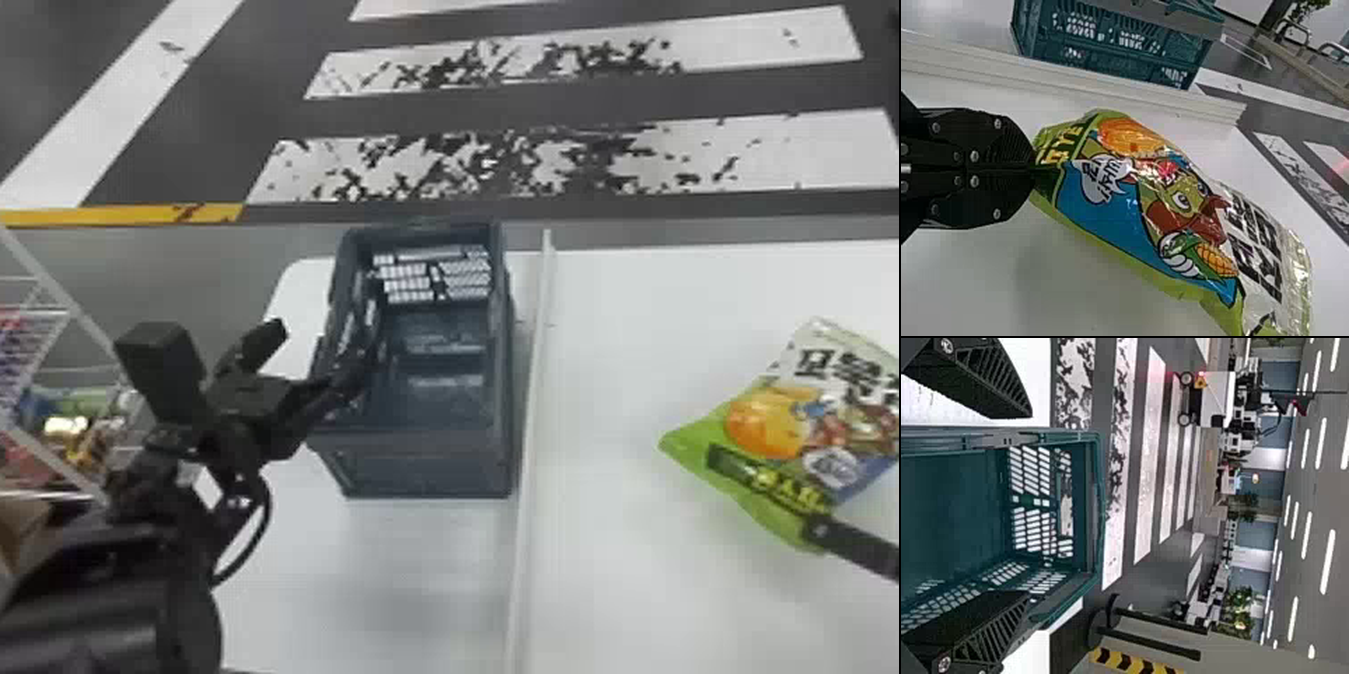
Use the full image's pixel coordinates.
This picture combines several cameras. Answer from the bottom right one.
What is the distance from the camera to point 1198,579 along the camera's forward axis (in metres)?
8.616

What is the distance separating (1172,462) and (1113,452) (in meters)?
1.891

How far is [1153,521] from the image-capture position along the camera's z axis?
148.01 inches

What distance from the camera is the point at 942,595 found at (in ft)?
1.214

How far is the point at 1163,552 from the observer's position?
4.429 meters

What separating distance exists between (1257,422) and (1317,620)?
598.5 cm

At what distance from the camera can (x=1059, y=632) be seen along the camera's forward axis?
2.083 metres

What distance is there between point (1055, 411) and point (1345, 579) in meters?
4.993

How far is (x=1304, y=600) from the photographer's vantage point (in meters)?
6.732

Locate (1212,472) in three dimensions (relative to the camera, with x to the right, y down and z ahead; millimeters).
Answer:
(2133, -802, 7267)

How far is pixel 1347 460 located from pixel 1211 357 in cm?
317.1

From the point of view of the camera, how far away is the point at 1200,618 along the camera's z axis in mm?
5556

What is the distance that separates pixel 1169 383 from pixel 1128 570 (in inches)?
88.42

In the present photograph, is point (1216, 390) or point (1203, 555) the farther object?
point (1203, 555)

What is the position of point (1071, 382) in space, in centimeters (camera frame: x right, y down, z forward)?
(-32.0, -74.4, 183.6)

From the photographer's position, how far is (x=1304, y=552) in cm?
750.5

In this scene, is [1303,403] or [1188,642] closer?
[1188,642]

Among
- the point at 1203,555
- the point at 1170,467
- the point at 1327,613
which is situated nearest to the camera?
the point at 1170,467

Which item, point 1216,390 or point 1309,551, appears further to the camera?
point 1309,551

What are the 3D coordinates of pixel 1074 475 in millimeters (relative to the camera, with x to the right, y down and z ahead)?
(-63, -39, 397)

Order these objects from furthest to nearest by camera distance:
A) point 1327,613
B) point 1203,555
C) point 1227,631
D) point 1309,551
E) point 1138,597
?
point 1203,555, point 1227,631, point 1309,551, point 1327,613, point 1138,597

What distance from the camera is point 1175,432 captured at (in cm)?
417.4

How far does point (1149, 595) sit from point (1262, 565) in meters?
11.868
